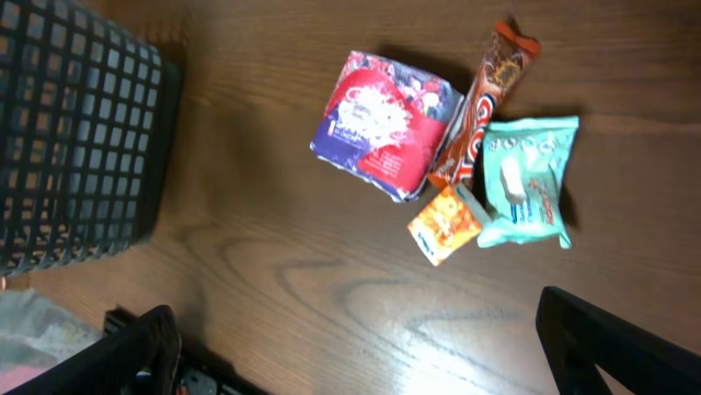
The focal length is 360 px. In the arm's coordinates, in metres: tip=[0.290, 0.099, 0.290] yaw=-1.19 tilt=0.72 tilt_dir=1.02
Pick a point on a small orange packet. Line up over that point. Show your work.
Small orange packet: pixel (447, 223)
Where the gripper would land: (485, 265)
Offset right in the picture ≈ -0.027 m
Offset up in the picture ≈ 0.040 m
Picture right, in the arm's axes = (cos(yaw), sin(yaw)) = (cos(-1.19), sin(-1.19)) = (0.372, -0.928)
Picture up, in the arm's axes = (-sin(yaw), cos(yaw)) = (0.928, 0.372)
Move = offset right · picture right + offset up · picture up = -0.027 · (0.372, -0.928) + 0.040 · (0.928, 0.372) = (0.027, 0.040) m
New position = tip + move = (0.290, 0.099) + (0.027, 0.040) = (0.317, 0.139) m
Length of the move = √(0.027² + 0.040²) = 0.048 m
Lined up to begin with (within 0.02 m)? 0.048 ≥ 0.02, so no
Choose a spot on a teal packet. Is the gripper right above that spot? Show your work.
Teal packet: pixel (529, 180)
Where the gripper would land: (485, 265)
Offset right in the picture ≈ 0.045 m
Offset up in the picture ≈ 0.077 m
Picture right, in the arm's axes = (cos(yaw), sin(yaw)) = (cos(-1.19), sin(-1.19)) = (0.372, -0.928)
Picture up, in the arm's axes = (-sin(yaw), cos(yaw)) = (0.928, 0.372)
Move = offset right · picture right + offset up · picture up = 0.045 · (0.372, -0.928) + 0.077 · (0.928, 0.372) = (0.088, -0.013) m
New position = tip + move = (0.290, 0.099) + (0.088, -0.013) = (0.378, 0.086) m
Length of the move = √(0.088² + (-0.013)²) = 0.089 m
Lined up (within 0.02 m)? 0.089 ≥ 0.02, so no
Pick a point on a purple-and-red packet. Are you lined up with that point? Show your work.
Purple-and-red packet: pixel (383, 125)
Where the gripper would land: (485, 265)
Offset right in the picture ≈ -0.082 m
Offset up in the picture ≈ 0.136 m
Picture right, in the arm's axes = (cos(yaw), sin(yaw)) = (cos(-1.19), sin(-1.19)) = (0.372, -0.928)
Picture up, in the arm's axes = (-sin(yaw), cos(yaw)) = (0.928, 0.372)
Move = offset right · picture right + offset up · picture up = -0.082 · (0.372, -0.928) + 0.136 · (0.928, 0.372) = (0.096, 0.127) m
New position = tip + move = (0.290, 0.099) + (0.096, 0.127) = (0.386, 0.226) m
Length of the move = √(0.096² + 0.127²) = 0.159 m
Lined up (within 0.02 m)? 0.159 ≥ 0.02, so no
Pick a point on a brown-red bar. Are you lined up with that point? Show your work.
Brown-red bar: pixel (487, 99)
Where the gripper would land: (485, 265)
Offset right in the picture ≈ 0.013 m
Offset up in the picture ≈ 0.156 m
Picture right, in the arm's axes = (cos(yaw), sin(yaw)) = (cos(-1.19), sin(-1.19)) = (0.372, -0.928)
Picture up, in the arm's axes = (-sin(yaw), cos(yaw)) = (0.928, 0.372)
Move = offset right · picture right + offset up · picture up = 0.013 · (0.372, -0.928) + 0.156 · (0.928, 0.372) = (0.150, 0.046) m
New position = tip + move = (0.290, 0.099) + (0.150, 0.046) = (0.440, 0.145) m
Length of the move = √(0.150² + 0.046²) = 0.157 m
Lined up (within 0.02 m)? 0.157 ≥ 0.02, so no
